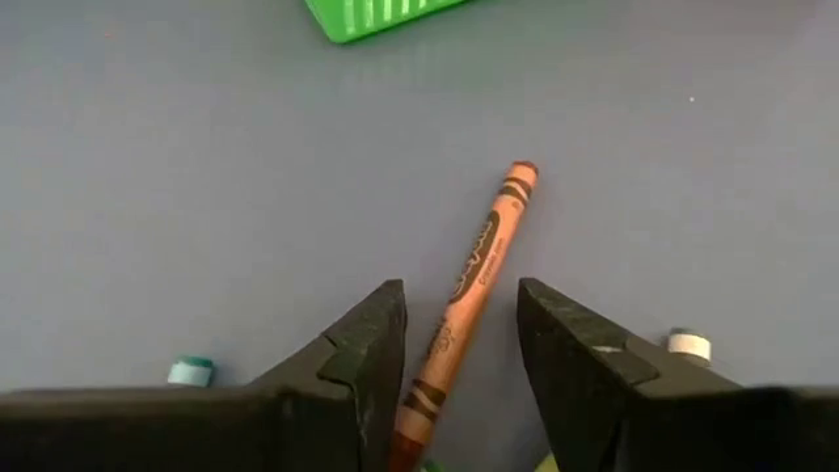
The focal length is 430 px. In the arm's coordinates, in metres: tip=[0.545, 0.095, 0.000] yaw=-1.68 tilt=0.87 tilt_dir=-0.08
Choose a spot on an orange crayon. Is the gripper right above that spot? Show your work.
Orange crayon: at (475, 262)
Where the gripper would land: (460, 306)
Error right in the image ≈ 0.003 m
Error up in the image ≈ 0.009 m
Image right, in the arm's axes = (cos(yaw), sin(yaw)) = (cos(-1.68), sin(-1.68)) = (-0.109, -0.994)
Image up, in the arm's axes = (-sin(yaw), cos(yaw)) = (0.994, -0.109)
Move = error right × image right + error up × image up = 0.003 × (-0.109, -0.994) + 0.009 × (0.994, -0.109) = (0.009, -0.004) m
New position = tip + move = (0.545, 0.095) + (0.009, -0.004) = (0.554, 0.091) m
Distance to move = √(0.009² + (-0.004)²) = 0.010 m
Lined up (within 0.02 m)? 0.010 < 0.02, so yes
